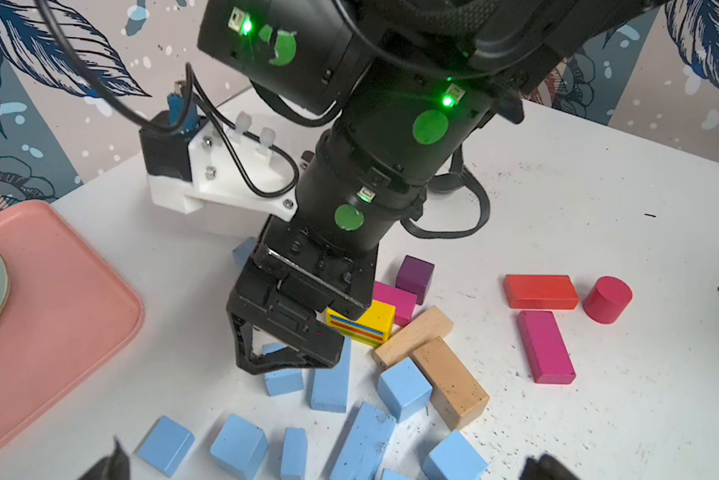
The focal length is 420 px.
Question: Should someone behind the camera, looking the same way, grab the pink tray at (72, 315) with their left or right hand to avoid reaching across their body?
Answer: left

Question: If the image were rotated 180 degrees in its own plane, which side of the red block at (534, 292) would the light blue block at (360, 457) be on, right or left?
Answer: right

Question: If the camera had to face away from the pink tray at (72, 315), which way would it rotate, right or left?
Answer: right

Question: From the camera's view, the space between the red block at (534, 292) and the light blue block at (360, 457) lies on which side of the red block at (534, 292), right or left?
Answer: left

